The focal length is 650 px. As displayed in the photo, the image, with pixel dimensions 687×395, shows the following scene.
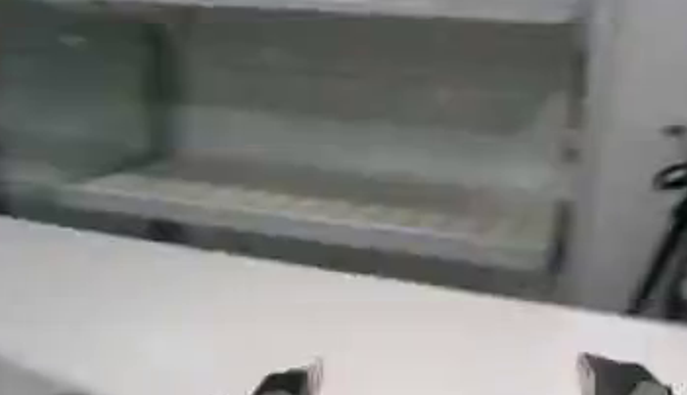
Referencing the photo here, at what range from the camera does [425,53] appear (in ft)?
4.409

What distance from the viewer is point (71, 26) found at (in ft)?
4.932

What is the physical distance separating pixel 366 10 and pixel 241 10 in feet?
1.841

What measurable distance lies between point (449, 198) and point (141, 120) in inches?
29.51

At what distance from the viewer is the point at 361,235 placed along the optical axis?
1.055 m

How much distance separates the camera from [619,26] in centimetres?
131.8

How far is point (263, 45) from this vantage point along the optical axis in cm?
147.9

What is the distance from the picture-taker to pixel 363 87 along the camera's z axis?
1409 millimetres

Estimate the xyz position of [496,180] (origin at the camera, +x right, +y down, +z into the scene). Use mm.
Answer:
(321, -35, 1335)

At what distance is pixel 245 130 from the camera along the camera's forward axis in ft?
5.031

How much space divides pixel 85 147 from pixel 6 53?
24.4 centimetres

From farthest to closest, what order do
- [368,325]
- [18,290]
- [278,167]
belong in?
[278,167], [18,290], [368,325]

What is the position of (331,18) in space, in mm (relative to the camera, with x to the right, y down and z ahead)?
(-19, -375, 1410)

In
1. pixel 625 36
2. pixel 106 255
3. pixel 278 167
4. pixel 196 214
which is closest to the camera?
pixel 106 255

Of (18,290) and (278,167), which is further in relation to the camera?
(278,167)

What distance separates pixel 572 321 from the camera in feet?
1.778

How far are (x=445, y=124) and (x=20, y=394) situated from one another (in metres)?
1.048

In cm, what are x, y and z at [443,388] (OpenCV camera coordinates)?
(6.8, 13.1, 43.3)

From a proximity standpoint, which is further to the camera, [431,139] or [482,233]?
[431,139]

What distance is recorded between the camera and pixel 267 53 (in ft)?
4.852

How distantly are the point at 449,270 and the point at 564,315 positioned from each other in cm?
81.7

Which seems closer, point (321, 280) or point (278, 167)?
point (321, 280)

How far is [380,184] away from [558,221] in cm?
55.8
